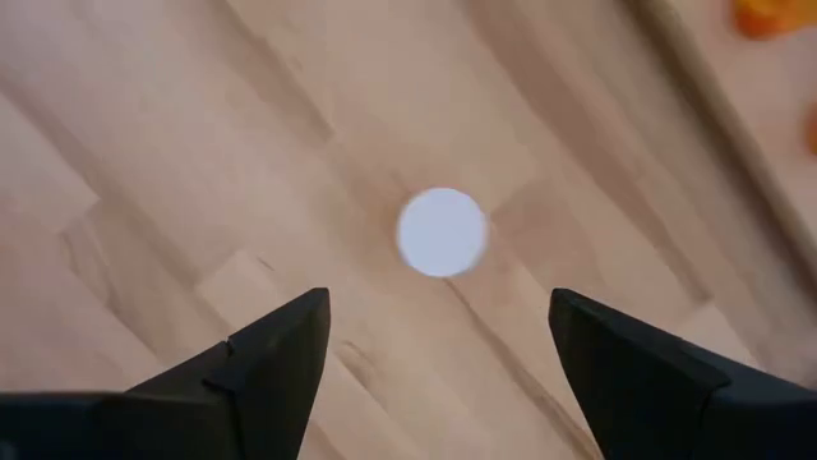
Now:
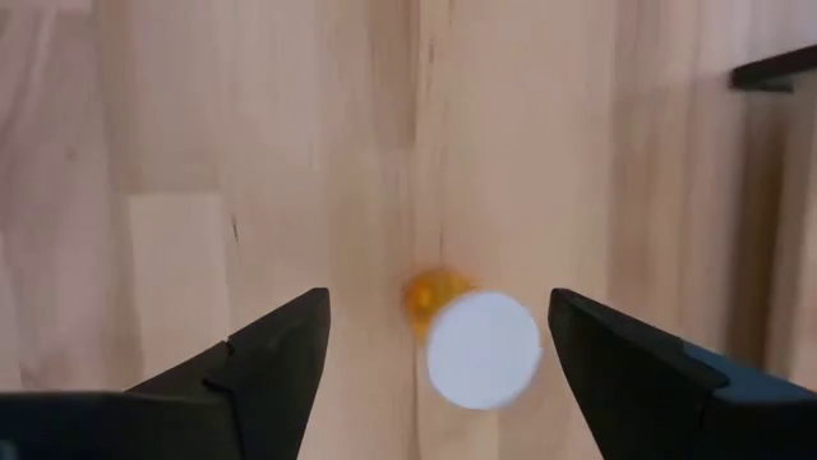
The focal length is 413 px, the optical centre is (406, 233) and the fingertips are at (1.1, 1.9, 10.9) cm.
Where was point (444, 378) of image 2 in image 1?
[419, 258]
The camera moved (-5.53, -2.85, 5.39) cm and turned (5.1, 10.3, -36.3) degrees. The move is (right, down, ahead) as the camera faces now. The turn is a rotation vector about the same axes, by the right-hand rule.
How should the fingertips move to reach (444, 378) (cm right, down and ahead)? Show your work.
Match in image 1: (419, 258)
Lens distortion: small
Without the rotation = (419, 258) rotated by (-5.1, -10.3, 36.3) degrees = (320, 273)
Disparity in x = 320 - 444 = -124 px
Pixels from centre = 320 - 406 = -86 px
Depth = (focal length × move right - pixels from centre × move ahead) / disparity = (413 × (-5.53) - (-86) × 5.39) / (-124) = (-2283.89 - (-463.54)) / (-124) = -1820.35 / (-124) = 14.7 cm
Right of the camera = (x - centre x) × depth / focal length = (444 - 406) × 14.7 / 413 = 1.4 cm
Down from the camera = (y - centre y) × depth / focal length = (378 - 233) × 14.7 / 413 = 5.2 cm
From the fingertips = (right, down, depth) - fingertips = (1.4, 5.2, 14.7) - (1.1, 1.9, 10.9) = (0.3, 3.3, 3.8) cm
Is that point where the fingertips would close? no
